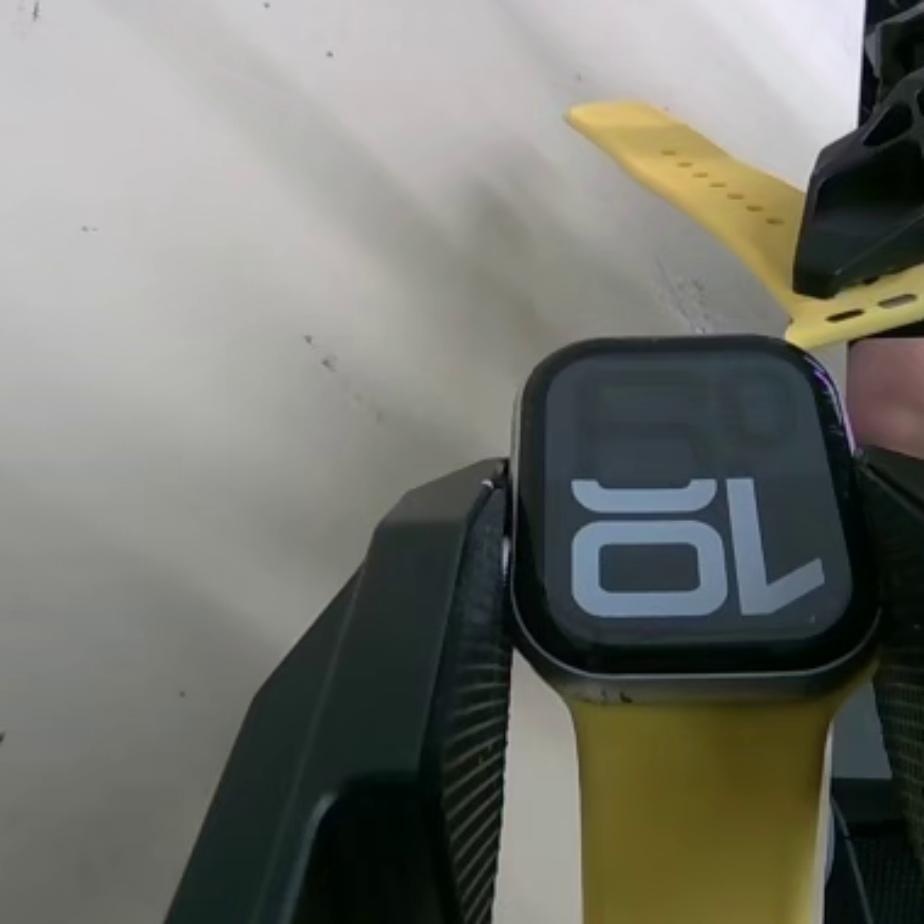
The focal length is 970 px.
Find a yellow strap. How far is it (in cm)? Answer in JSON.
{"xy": [699, 793], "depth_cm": 8.8}
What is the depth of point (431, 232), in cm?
18.0
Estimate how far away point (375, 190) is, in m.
0.174
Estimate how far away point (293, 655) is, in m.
0.067
